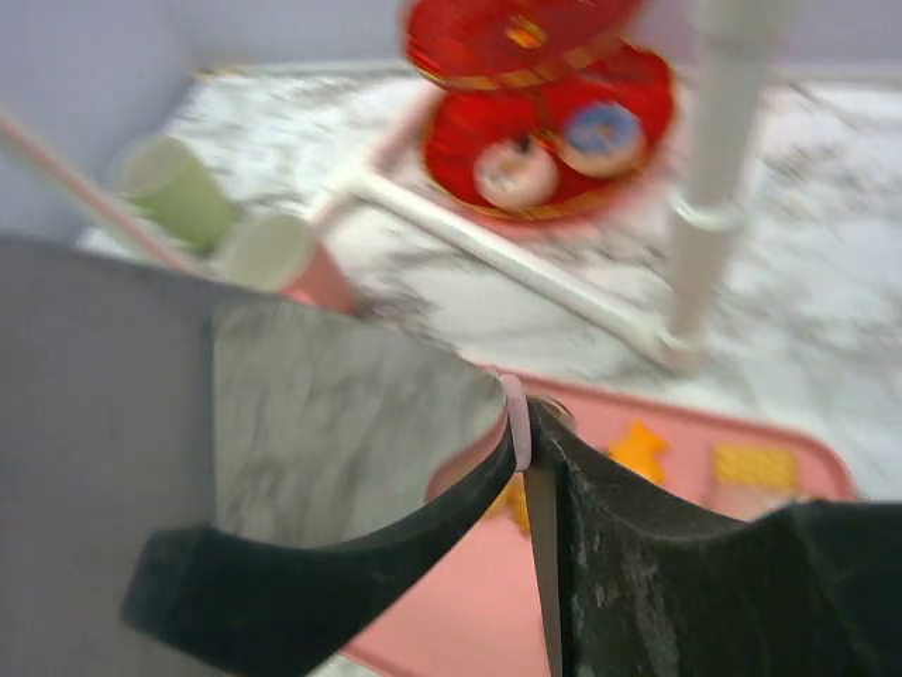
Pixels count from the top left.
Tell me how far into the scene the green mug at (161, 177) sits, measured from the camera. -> Approximately 57.1 cm.
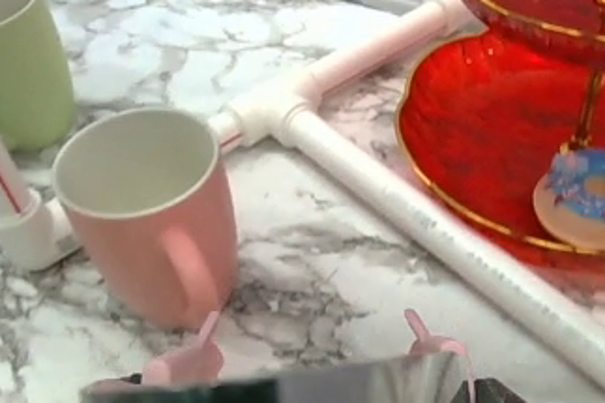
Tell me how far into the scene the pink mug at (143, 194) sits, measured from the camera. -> Approximately 41.0 cm.
